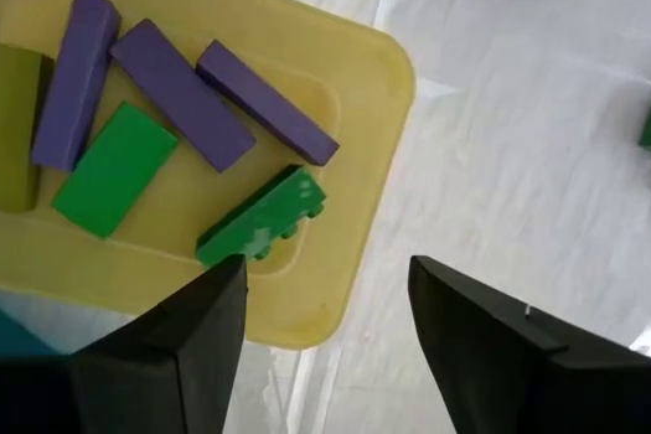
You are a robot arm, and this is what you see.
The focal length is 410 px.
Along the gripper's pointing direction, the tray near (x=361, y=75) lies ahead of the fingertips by 0.139 metres.
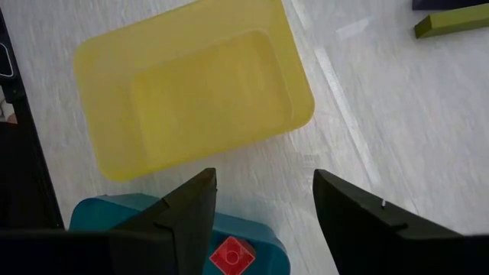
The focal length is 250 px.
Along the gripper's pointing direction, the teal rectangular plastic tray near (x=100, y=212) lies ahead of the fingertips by 0.088 metres.
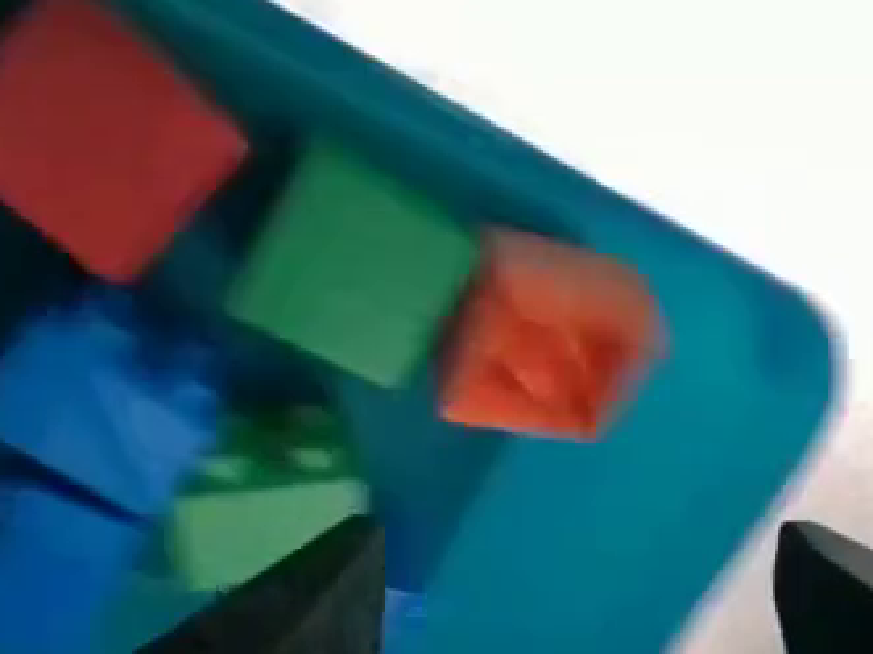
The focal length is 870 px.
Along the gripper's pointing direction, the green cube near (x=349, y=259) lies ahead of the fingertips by 0.038 metres.
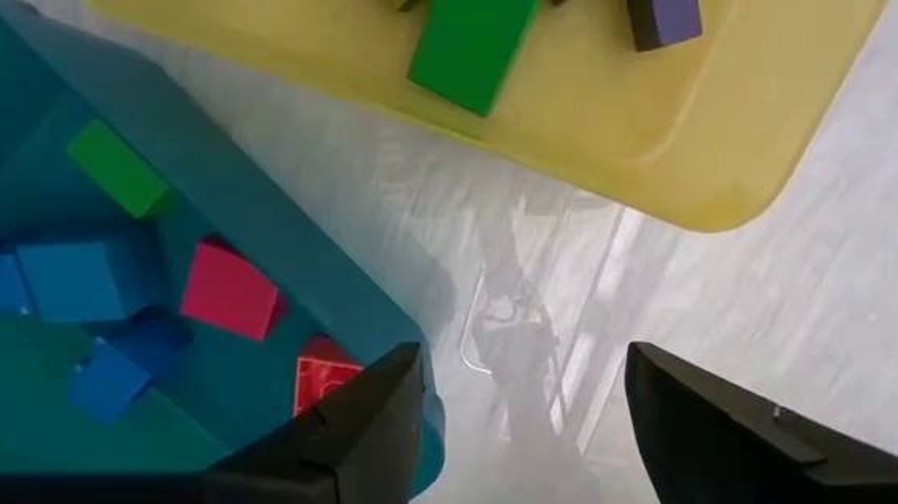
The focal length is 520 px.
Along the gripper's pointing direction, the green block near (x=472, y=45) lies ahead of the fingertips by 0.089 metres.
